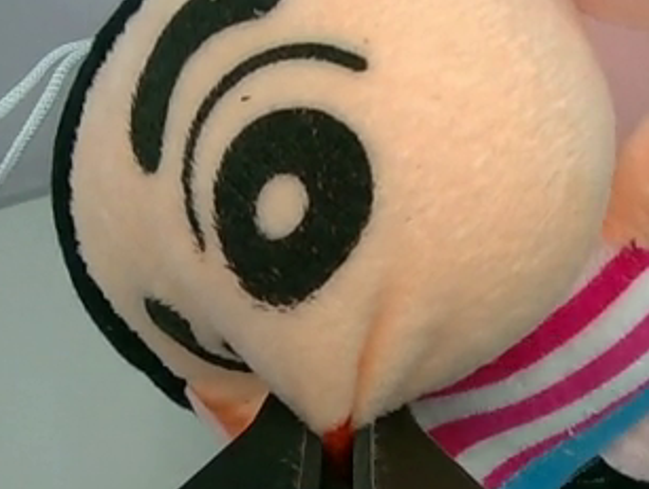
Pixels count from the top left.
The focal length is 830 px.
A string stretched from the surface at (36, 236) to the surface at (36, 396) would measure 0.181 m.
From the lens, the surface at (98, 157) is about 0.115 m away.
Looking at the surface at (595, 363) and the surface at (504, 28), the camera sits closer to the surface at (504, 28).
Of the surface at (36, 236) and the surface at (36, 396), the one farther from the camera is the surface at (36, 236).
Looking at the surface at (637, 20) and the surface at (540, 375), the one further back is the surface at (540, 375).
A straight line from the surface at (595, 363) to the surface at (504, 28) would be 0.060 m long.
